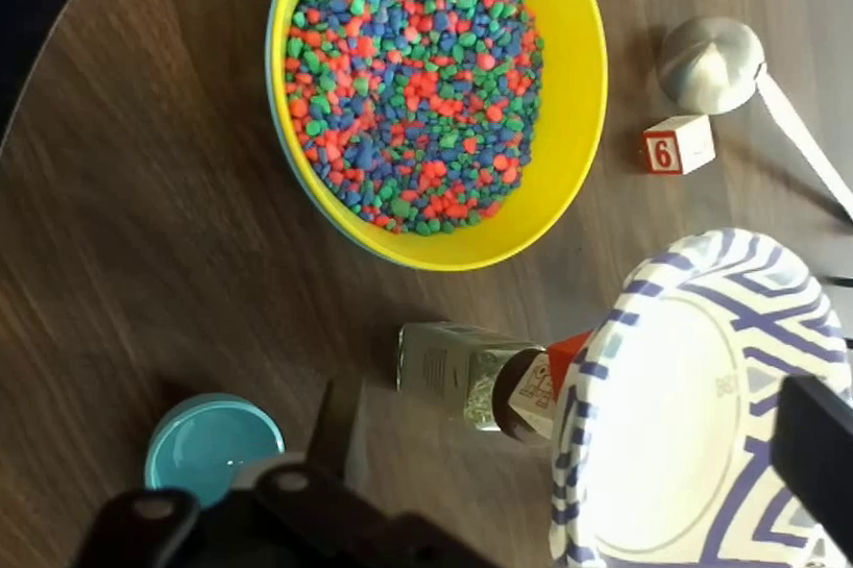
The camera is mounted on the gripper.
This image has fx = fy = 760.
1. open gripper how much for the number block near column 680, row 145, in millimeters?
~42 mm.
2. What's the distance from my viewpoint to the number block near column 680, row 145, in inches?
~18.4 in.
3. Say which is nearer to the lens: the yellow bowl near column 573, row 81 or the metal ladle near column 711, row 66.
The yellow bowl.
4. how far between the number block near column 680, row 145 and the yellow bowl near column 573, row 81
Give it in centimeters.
~12.2 cm.
